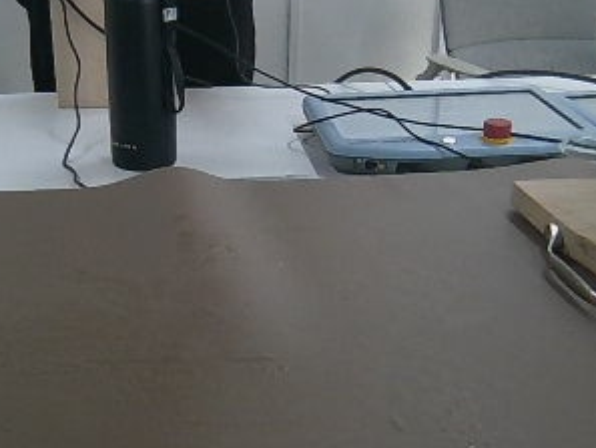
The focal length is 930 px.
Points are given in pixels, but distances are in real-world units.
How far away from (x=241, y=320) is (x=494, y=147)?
0.582 m

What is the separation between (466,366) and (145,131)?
61.1 cm

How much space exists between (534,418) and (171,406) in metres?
0.149

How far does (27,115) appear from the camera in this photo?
1.154m

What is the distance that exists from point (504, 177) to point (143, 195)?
250 millimetres

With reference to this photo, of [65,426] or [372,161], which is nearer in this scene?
[65,426]

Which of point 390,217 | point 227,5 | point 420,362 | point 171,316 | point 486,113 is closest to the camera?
point 420,362

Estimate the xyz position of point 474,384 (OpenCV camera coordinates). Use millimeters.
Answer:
(77, 70, 410)

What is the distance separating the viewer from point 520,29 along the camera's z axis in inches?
88.61

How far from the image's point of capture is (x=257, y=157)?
1.023 metres

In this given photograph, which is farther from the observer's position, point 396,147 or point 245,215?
point 396,147

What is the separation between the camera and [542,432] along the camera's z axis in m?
0.378

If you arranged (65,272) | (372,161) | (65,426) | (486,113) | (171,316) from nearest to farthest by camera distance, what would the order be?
(65,426) → (171,316) → (65,272) → (372,161) → (486,113)

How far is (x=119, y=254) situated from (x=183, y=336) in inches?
4.10

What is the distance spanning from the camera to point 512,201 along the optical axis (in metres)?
0.604

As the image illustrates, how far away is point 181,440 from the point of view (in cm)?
36.1

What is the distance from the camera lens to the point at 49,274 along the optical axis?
1.632 ft

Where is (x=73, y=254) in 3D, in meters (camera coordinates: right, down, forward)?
(-0.127, 0.017, 0.521)

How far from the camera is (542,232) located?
564 millimetres

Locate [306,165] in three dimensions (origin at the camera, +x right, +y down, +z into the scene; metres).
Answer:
(0.008, -0.062, 1.006)

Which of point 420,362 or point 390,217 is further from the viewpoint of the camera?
point 390,217

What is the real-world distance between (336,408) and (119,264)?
7.00 inches

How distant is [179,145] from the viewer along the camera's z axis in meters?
1.057
